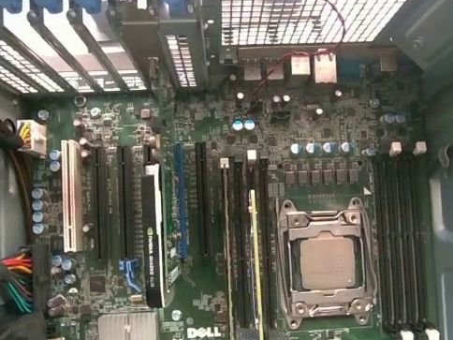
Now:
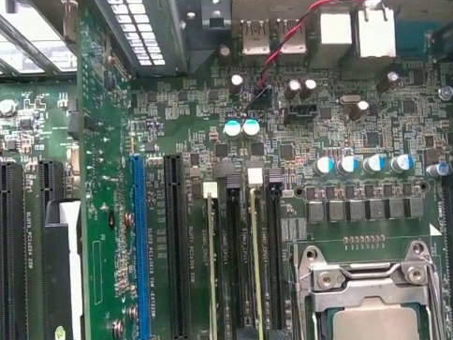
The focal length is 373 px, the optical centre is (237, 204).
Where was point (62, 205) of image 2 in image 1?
[147, 167]
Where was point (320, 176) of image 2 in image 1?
[293, 156]
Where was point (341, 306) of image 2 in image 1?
[305, 237]
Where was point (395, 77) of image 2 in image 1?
[340, 93]
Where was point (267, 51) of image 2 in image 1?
[259, 77]
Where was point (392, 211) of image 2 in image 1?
[338, 178]
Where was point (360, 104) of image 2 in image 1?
[317, 110]
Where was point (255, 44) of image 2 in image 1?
[251, 73]
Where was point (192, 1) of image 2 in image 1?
[214, 49]
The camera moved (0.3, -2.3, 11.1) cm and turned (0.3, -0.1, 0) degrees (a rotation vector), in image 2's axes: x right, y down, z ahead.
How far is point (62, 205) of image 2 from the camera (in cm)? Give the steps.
Same point in image 1: (147, 167)
Lens distortion: small
Corrected for the turn = (147, 167) rotated by (-0.3, 0.1, 0) degrees = (148, 169)
Parallax in x = 148 - 62 = 86 px
Pixels from centre = 148 - 237 = -89 px
Depth = (focal length * move right - pixels from centre * move ahead) / parallax = (373 * 0.3 - (-89) * 11.1) / 86 = (111.9 - (-987.9)) / 86 = 1099.8 / 86 = 12.8 cm
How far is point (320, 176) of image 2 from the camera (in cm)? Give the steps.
Same point in image 1: (293, 156)
Lens distortion: small
Corrected for the turn = (293, 156) rotated by (-0.3, 0.1, 0) degrees = (294, 158)
Parallax in x = 294 - 320 = -26 px
Pixels from centre = 294 - 237 = 57 px
Depth = (focal length * move right - pixels from centre * move ahead) / parallax = (373 * 0.3 - 57 * 11.1) / (-26) = (111.9 - 632.7) / (-26) = -520.8 / (-26) = 20.0 cm
